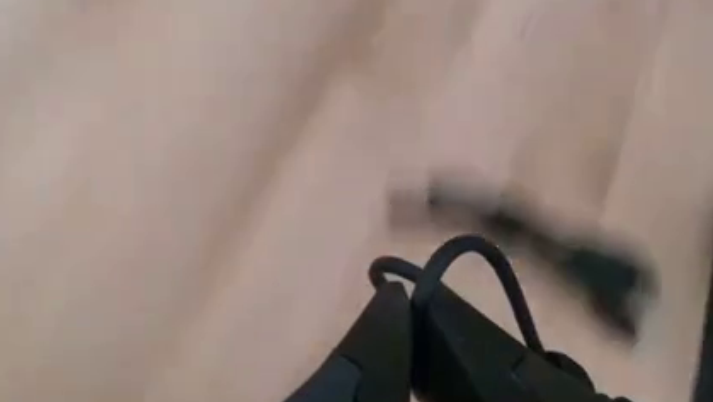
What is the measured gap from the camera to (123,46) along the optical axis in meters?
0.239

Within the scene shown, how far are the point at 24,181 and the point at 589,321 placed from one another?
22.9cm

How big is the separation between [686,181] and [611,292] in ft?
0.250

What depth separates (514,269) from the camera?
224 millimetres

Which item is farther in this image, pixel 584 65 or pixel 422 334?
pixel 584 65

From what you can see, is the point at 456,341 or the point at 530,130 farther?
the point at 530,130

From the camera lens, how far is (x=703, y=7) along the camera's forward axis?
0.310 meters

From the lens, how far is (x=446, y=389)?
0.261ft

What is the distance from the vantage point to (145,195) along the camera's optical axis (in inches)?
8.45

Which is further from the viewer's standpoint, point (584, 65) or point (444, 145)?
point (584, 65)

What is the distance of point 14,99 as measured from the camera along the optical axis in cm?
22.2

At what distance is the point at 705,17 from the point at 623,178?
128 mm

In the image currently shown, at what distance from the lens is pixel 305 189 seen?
0.226 m

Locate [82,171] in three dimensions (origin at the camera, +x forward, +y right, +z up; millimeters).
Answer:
(214, -106, 11)

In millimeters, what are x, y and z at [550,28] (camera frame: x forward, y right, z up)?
(284, 100, 89)

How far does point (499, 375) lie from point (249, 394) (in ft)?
0.473

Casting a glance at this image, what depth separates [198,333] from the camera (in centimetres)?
19.8
